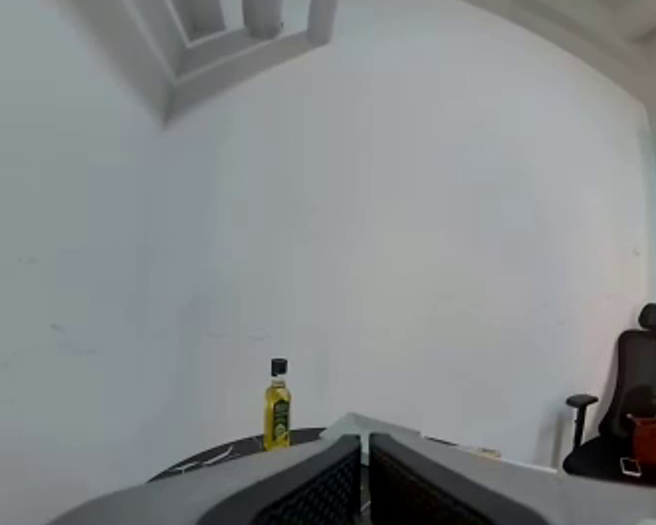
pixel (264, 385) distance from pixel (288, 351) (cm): 14.2
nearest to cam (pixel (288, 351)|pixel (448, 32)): pixel (288, 351)
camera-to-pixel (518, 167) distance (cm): 112.6
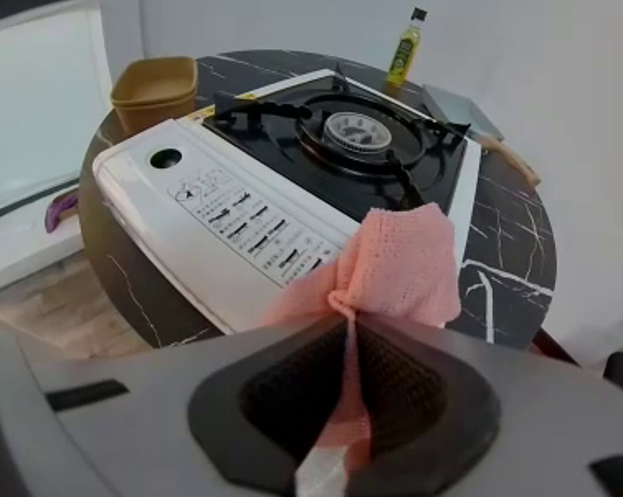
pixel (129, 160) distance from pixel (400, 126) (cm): 26.2
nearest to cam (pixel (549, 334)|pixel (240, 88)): pixel (240, 88)
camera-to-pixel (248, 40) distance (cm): 68.2
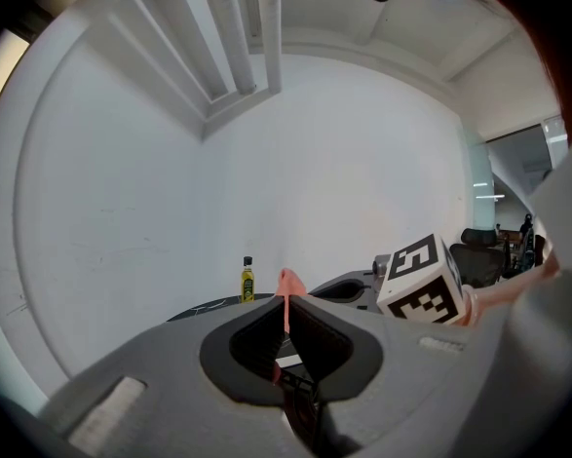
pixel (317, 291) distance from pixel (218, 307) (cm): 49.7
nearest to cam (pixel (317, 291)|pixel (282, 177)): pixel (317, 291)
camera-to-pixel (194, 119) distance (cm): 74.7
